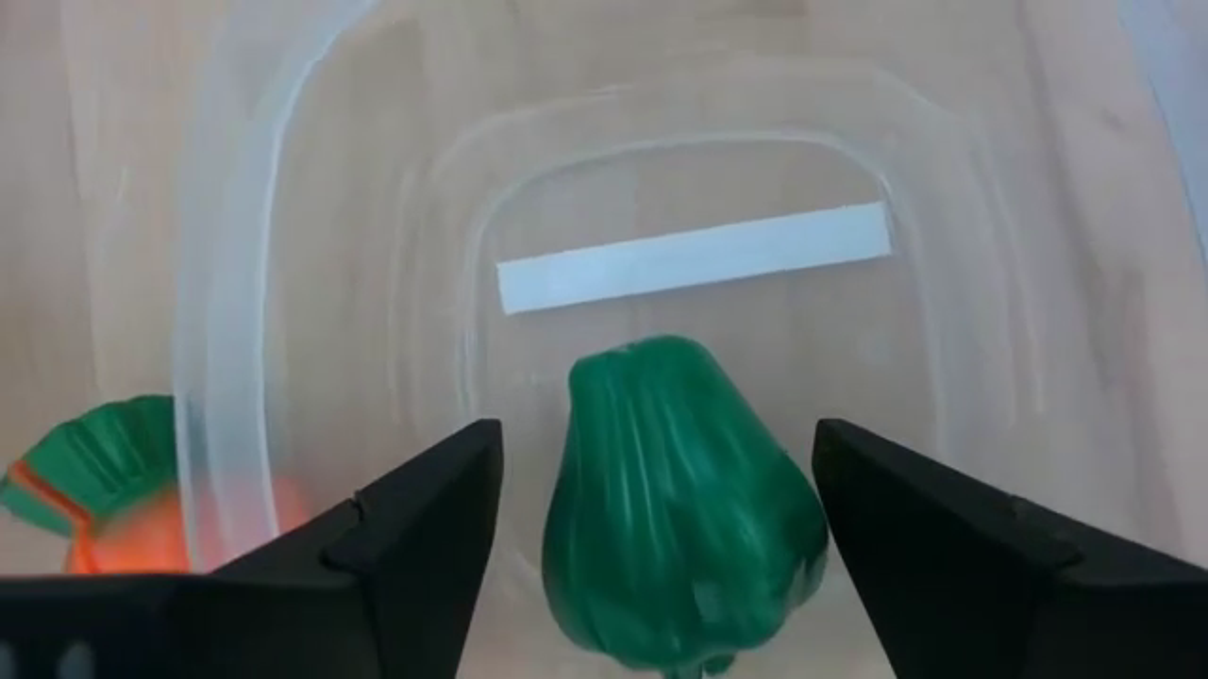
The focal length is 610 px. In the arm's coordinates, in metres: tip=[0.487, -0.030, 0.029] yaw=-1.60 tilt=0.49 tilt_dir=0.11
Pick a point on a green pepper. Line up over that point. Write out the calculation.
Green pepper: pixel (680, 500)
Where the gripper would land: (665, 452)
Offset right in the image ≈ 0.002 m
Offset up in the image ≈ -0.007 m
Image right, in the arm's axes = (cos(yaw), sin(yaw)) = (cos(-1.60), sin(-1.60)) = (-0.029, -1.000)
Image up, in the arm's axes = (-sin(yaw), cos(yaw)) = (1.000, -0.029)
Move = offset right · image right + offset up · image up = 0.002 · (-0.029, -1.000) + (-0.007) · (1.000, -0.029) = (-0.007, -0.002) m
Target = tip + move = (0.487, -0.030) + (-0.007, -0.002) = (0.480, -0.032) m
Length of the move = √((-0.007)² + (-0.002)²) = 0.007 m
Lined up before moving (within 0.02 m)? 0.007 < 0.02, so yes
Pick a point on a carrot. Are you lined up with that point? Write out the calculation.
Carrot: pixel (114, 500)
Where the gripper would land: (665, 452)
Offset right in the image ≈ -0.104 m
Offset up in the image ≈ -0.009 m
Image right, in the arm's axes = (cos(yaw), sin(yaw)) = (cos(-1.60), sin(-1.60)) = (-0.029, -1.000)
Image up, in the arm's axes = (-sin(yaw), cos(yaw)) = (1.000, -0.029)
Move = offset right · image right + offset up · image up = -0.104 · (-0.029, -1.000) + (-0.009) · (1.000, -0.029) = (-0.006, 0.104) m
Target = tip + move = (0.487, -0.030) + (-0.006, 0.104) = (0.481, 0.074) m
Length of the move = √((-0.006)² + 0.104²) = 0.104 m
Lined up (within 0.02 m)? 0.104 ≥ 0.02, so no
